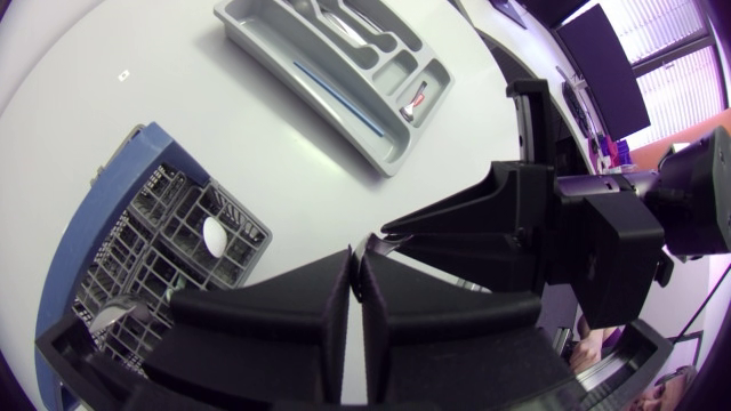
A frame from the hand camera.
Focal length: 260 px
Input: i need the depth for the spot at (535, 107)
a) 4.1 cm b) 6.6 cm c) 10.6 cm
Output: c)
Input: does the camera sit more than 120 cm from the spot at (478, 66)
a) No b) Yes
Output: a)
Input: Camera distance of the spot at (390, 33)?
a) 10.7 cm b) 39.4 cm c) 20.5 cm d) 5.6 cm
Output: b)
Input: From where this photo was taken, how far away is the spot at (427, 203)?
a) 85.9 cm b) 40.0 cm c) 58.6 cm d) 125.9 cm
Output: b)
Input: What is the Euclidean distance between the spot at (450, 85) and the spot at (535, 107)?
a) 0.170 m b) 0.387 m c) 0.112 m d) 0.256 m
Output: b)
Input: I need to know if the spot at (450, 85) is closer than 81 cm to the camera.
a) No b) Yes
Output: b)
